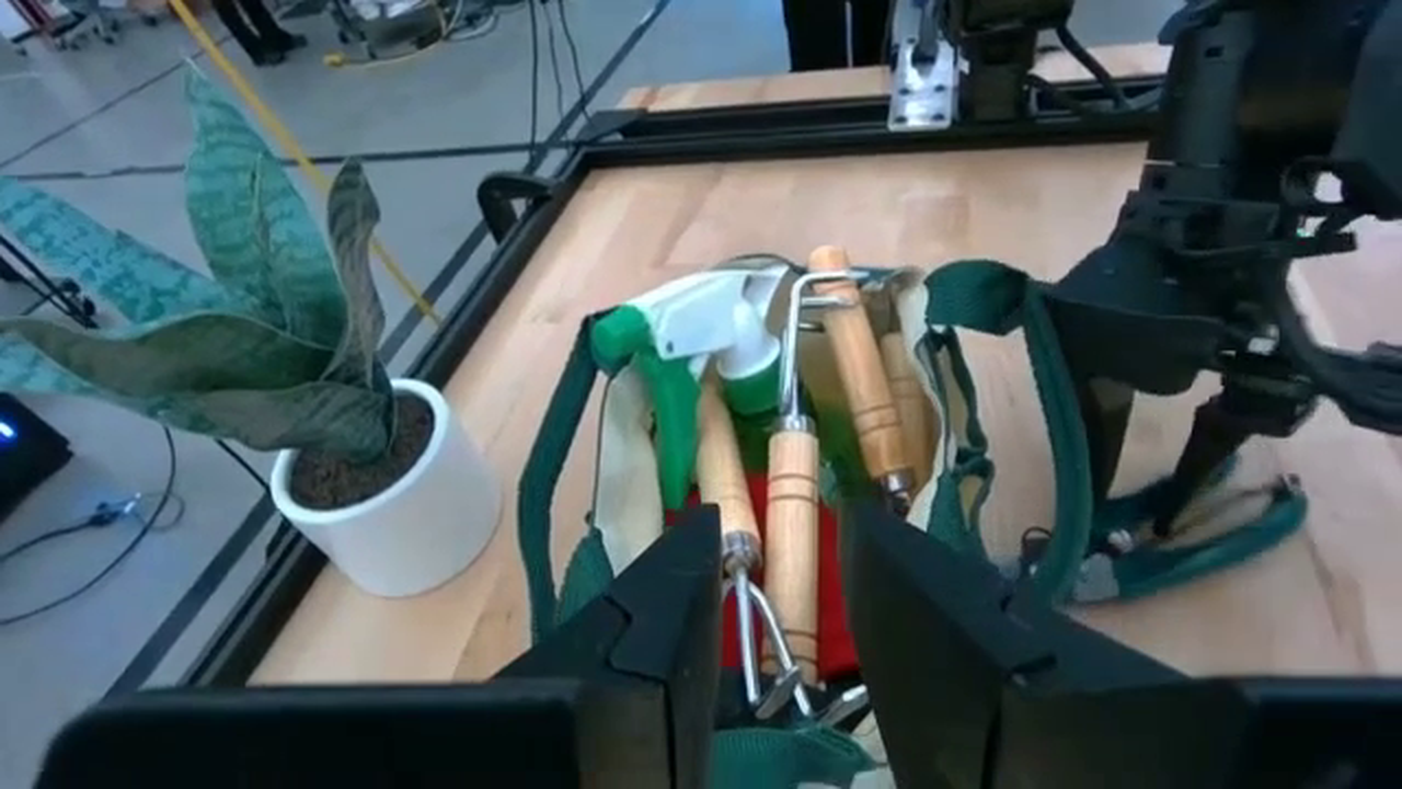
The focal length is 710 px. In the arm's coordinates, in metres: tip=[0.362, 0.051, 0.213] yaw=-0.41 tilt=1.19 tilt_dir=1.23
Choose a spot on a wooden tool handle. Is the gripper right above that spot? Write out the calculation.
Wooden tool handle: at (791, 516)
Spot straight below the gripper: (809, 729)
Gap right in the image ≈ 0.001 m
Gap up in the image ≈ 0.069 m
Image right, in the arm's axes = (cos(yaw), sin(yaw)) = (cos(-0.41), sin(-0.41)) = (0.917, -0.399)
Image up, in the arm's axes = (-sin(yaw), cos(yaw)) = (0.399, 0.917)
Move = gap right × image right + gap up × image up = 0.001 × (0.917, -0.399) + 0.069 × (0.399, 0.917) = (0.028, 0.063) m
New position = tip + move = (0.362, 0.051) + (0.028, 0.063) = (0.390, 0.114) m
Distance to move = √(0.028² + 0.063²) = 0.069 m
Lined up (within 0.02 m)? 0.069 ≥ 0.02, so no
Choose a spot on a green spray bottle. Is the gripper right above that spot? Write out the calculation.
Green spray bottle: at (693, 321)
Spot straight below the gripper: (809, 729)
Gap right in the image ≈ -0.024 m
Gap up in the image ≈ 0.130 m
Image right, in the arm's axes = (cos(yaw), sin(yaw)) = (cos(-0.41), sin(-0.41)) = (0.917, -0.399)
Image up, in the arm's axes = (-sin(yaw), cos(yaw)) = (0.399, 0.917)
Move = gap right × image right + gap up × image up = -0.024 × (0.917, -0.399) + 0.130 × (0.399, 0.917) = (0.030, 0.129) m
New position = tip + move = (0.362, 0.051) + (0.030, 0.129) = (0.392, 0.180) m
Distance to move = √(0.030² + 0.129²) = 0.132 m
Lined up (within 0.02 m)? 0.132 ≥ 0.02, so no
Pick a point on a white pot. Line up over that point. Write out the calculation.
White pot: at (401, 540)
Spot straight below the gripper: (809, 729)
Gap right in the image ≈ -0.192 m
Gap up in the image ≈ 0.144 m
Image right, in the arm's axes = (cos(yaw), sin(yaw)) = (cos(-0.41), sin(-0.41)) = (0.917, -0.399)
Image up, in the arm's axes = (-sin(yaw), cos(yaw)) = (0.399, 0.917)
Move = gap right × image right + gap up × image up = -0.192 × (0.917, -0.399) + 0.144 × (0.399, 0.917) = (-0.119, 0.209) m
New position = tip + move = (0.362, 0.051) + (-0.119, 0.209) = (0.243, 0.260) m
Distance to move = √((-0.119)² + 0.209²) = 0.241 m
Lined up already (within 0.02 m)? 0.241 ≥ 0.02, so no
